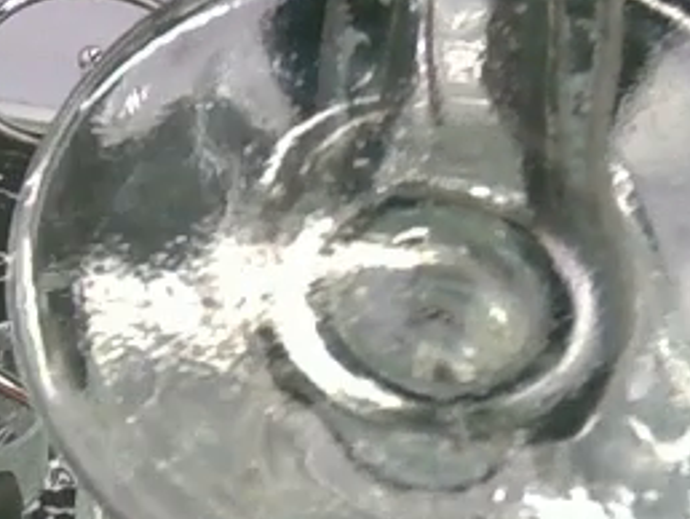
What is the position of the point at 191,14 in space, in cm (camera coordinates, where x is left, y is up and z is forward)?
(1.1, 1.7, 7.5)

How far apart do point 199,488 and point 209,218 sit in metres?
0.019

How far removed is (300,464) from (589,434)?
0.017 metres

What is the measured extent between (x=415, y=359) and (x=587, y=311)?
1.1 cm

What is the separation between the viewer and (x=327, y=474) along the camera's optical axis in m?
0.059

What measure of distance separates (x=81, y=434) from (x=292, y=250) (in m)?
0.018

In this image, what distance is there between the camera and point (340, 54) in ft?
0.248

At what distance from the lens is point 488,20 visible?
0.078m

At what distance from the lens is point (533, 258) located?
67mm

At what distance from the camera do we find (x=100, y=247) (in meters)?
0.064

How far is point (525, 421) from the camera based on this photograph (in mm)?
60

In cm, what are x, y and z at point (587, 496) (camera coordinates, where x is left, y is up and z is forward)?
(-1.3, -1.3, 5.7)

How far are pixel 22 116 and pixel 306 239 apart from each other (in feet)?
2.248

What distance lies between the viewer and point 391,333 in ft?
0.210

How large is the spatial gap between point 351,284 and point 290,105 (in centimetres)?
1.5

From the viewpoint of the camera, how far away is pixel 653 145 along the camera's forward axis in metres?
0.071

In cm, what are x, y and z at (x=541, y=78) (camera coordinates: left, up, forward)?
(-1.4, 1.3, 7.5)

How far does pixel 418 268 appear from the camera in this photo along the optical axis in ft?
0.219
